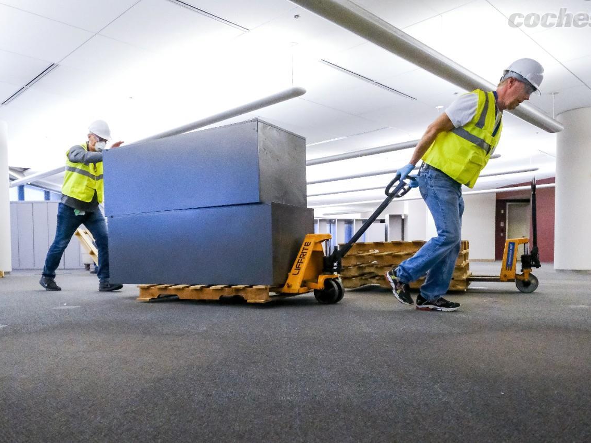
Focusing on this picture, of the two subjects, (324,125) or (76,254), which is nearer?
(324,125)

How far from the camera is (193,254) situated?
13.4ft

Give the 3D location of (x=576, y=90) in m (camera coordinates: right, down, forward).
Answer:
(5.57, -2.60, 8.12)

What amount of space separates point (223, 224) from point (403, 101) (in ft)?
20.2

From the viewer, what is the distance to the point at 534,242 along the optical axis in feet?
15.4

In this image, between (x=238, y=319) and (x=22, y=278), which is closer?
(x=238, y=319)

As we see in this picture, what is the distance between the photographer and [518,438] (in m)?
1.07

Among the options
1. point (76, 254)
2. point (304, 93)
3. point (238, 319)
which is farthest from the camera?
point (76, 254)

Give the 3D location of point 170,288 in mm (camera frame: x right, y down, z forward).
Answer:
(-1246, 668, 4179)

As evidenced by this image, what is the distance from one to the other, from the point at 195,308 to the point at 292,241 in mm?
1087

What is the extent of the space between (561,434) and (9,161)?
55.8 ft

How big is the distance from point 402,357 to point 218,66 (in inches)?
250

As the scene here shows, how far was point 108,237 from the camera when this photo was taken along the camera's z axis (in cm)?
457

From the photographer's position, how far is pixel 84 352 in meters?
2.07

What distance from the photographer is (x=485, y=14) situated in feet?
17.7

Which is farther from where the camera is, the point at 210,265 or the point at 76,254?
the point at 76,254

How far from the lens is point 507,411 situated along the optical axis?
4.12 feet

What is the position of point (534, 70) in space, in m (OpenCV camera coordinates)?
(1.73, -1.10, 2.98)

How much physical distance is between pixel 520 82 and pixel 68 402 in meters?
3.33

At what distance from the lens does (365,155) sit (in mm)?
12221

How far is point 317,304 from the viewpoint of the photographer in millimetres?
3924

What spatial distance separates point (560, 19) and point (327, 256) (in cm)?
467

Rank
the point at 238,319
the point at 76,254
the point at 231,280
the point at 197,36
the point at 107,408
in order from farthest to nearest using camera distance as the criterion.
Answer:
the point at 76,254
the point at 197,36
the point at 231,280
the point at 238,319
the point at 107,408
